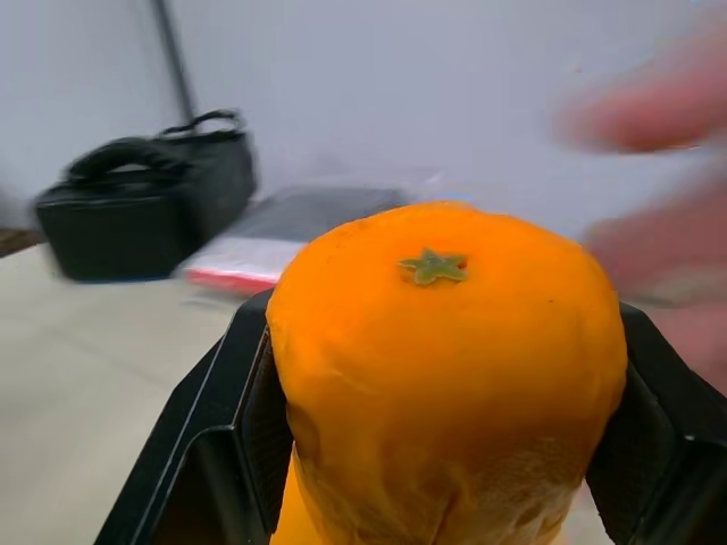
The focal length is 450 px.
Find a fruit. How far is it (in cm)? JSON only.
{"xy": [448, 334], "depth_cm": 5.6}
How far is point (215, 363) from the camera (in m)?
0.065
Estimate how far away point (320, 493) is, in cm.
6.9
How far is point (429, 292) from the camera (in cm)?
6.0
